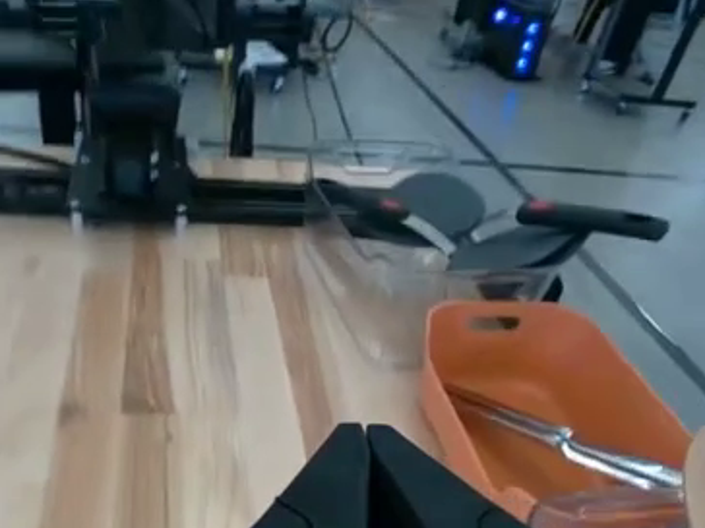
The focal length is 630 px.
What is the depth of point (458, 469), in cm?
44.2
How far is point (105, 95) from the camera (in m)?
0.587
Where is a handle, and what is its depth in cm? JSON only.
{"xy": [570, 217], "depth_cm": 51.6}
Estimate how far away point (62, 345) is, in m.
0.511
